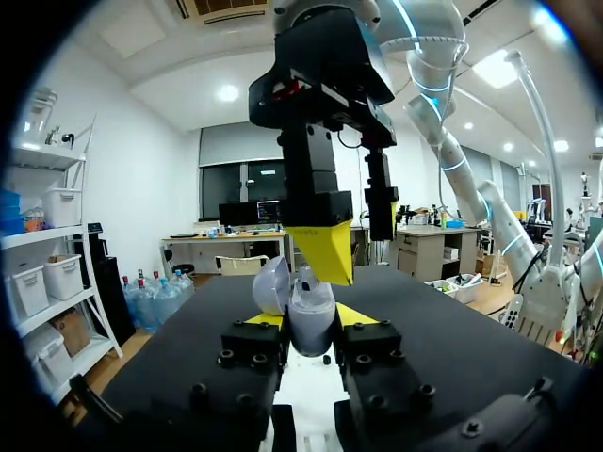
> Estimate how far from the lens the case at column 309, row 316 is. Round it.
Roughly 0.1 m.
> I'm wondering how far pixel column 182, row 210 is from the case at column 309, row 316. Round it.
Roughly 3.3 m.
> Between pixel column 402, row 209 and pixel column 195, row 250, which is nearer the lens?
Pixel column 402, row 209.
